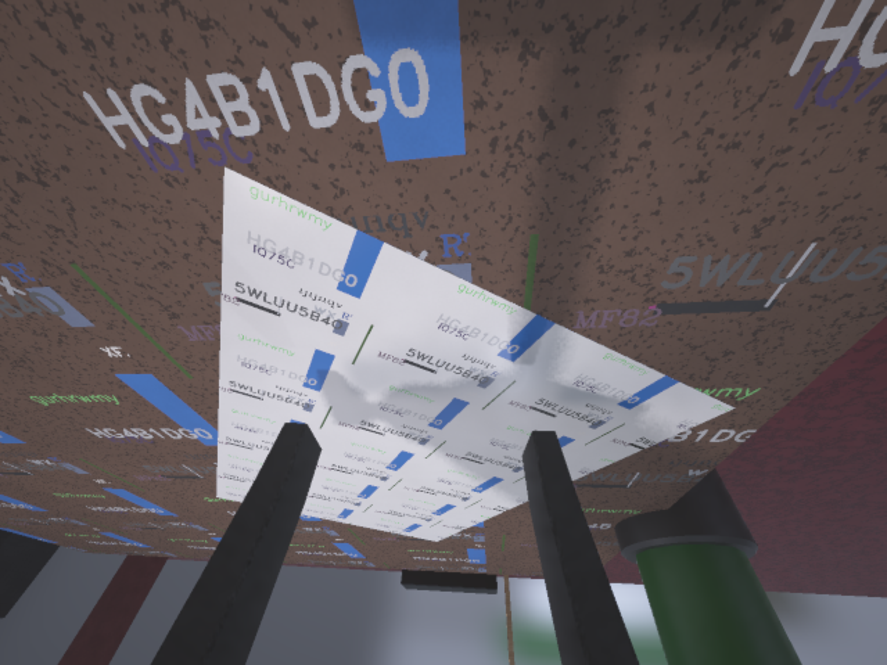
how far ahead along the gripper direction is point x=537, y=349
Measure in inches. Only counting the approach direction, point x=537, y=349 is forward of the fingertip plane by 1.0 in.
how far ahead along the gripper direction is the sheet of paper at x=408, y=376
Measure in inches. Only counting the approach direction, the sheet of paper at x=408, y=376 is forward of the fingertip plane by 1.0 in.
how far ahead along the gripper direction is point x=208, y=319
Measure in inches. Only counting the approach direction, point x=208, y=319 is forward of the fingertip plane by 1.2 in.
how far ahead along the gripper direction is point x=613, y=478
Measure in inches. Only counting the approach direction, point x=613, y=478 is forward of the fingertip plane by 0.9 in.
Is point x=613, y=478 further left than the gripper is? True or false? False
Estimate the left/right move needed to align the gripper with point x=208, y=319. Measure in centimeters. Lining my fingers up with point x=208, y=319 takes a sideways move of 8.2 cm to the left.
